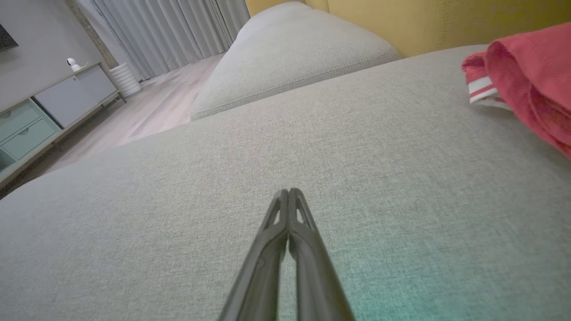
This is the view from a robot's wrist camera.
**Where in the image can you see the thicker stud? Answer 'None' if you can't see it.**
None

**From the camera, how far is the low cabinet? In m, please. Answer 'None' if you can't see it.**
Maybe 1.90m.

